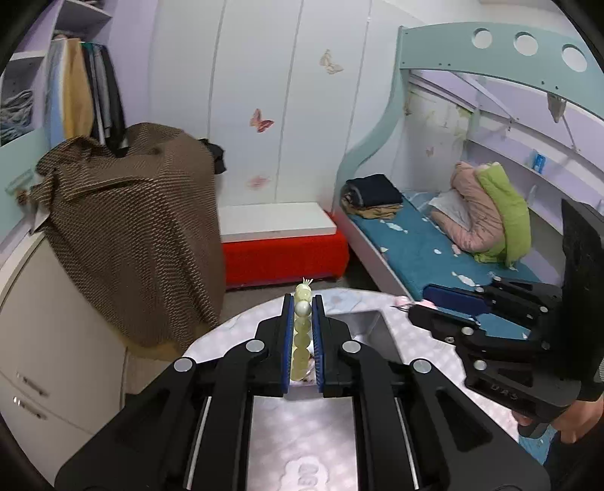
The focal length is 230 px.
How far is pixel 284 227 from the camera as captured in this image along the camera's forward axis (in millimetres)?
1169

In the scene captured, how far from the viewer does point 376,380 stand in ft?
0.202

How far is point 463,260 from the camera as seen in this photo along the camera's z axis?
1045mm

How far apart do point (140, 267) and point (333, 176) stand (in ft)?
3.869

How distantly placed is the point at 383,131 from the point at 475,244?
2.851 feet

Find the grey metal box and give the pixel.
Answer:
(372, 325)

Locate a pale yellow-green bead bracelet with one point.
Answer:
[301, 340]

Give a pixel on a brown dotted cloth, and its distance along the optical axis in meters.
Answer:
(132, 234), 0.469 meters

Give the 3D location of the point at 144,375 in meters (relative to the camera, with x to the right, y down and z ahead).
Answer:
(-0.728, 0.610, 0.752)

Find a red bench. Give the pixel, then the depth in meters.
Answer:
(283,257), 1.183 meters

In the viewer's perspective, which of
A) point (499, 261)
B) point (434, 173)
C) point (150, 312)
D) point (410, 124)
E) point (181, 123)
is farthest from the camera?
point (434, 173)

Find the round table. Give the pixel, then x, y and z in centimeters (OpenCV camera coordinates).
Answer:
(302, 434), at (0.0, 23.1, 20.9)

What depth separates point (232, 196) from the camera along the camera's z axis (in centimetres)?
129.2

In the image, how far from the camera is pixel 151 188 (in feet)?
1.427

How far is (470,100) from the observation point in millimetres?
1199

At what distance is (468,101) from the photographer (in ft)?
3.938

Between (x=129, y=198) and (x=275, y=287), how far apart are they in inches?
39.76

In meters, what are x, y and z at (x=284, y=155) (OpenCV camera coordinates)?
(-0.103, -0.490, 1.236)

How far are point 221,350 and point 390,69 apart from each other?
1.559 metres

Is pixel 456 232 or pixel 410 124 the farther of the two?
pixel 410 124

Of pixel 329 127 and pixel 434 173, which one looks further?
pixel 434 173

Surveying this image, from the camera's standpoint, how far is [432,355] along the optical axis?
310mm
